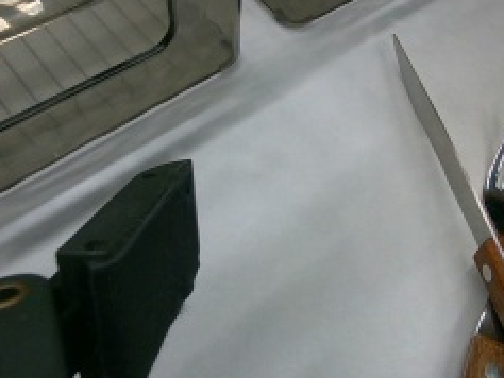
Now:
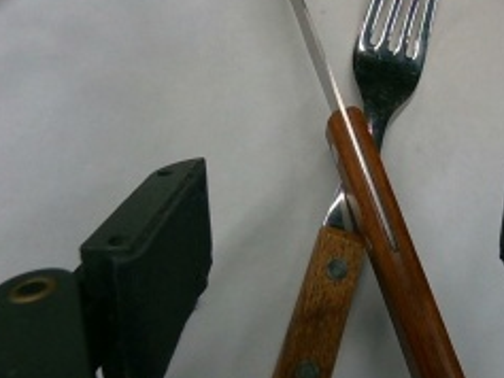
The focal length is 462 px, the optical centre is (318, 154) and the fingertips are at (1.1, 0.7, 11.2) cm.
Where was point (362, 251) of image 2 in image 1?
out of view
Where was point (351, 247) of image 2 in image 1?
out of view
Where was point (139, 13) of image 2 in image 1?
[318, 148]
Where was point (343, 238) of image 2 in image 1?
[497, 346]
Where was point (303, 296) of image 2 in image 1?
out of view
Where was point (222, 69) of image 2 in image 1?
[382, 196]
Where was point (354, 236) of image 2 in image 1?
out of view
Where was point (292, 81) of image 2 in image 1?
[436, 211]
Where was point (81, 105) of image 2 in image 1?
[275, 215]
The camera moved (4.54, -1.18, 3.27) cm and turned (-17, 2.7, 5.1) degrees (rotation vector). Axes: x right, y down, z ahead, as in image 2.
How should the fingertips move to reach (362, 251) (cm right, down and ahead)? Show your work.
In image 1: out of view, so can't triangulate
Depth by eye ≈ 12.5 cm
Right of the camera = (x − centre x) × depth ÷ focal length = (362 − 318) × 12.5 ÷ 462 = 1.2 cm
Down from the camera = (y − centre y) × depth ÷ focal length = (251 − 154) × 12.5 ÷ 462 = 2.6 cm
Offset = (right, down, depth) − fingertips = (1.2, 2.6, 12.5) − (1.1, 0.7, 11.2) = (0.1, 1.9, 1.3) cm
Is that point where the fingertips would close? no
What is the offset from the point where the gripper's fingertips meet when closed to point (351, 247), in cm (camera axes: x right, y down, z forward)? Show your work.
In image 1: out of view, so can't triangulate
Depth by eye ≈ 12.4 cm
Right of the camera = (x − centre x) × depth ÷ focal length = (351 − 318) × 12.4 ÷ 462 = 0.9 cm
Down from the camera = (y − centre y) × depth ÷ focal length = (247 − 154) × 12.4 ÷ 462 = 2.5 cm
Offset = (right, down, depth) − fingertips = (0.9, 2.5, 12.4) − (1.1, 0.7, 11.2) = (-0.2, 1.8, 1.2) cm
Is that point where the fingertips would close? no
